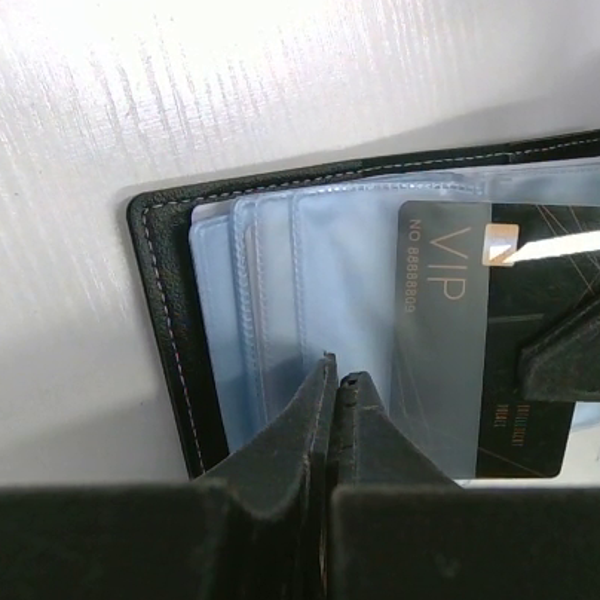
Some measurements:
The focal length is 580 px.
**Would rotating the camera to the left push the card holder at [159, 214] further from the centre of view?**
no

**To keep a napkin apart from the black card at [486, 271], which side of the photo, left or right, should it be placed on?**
left

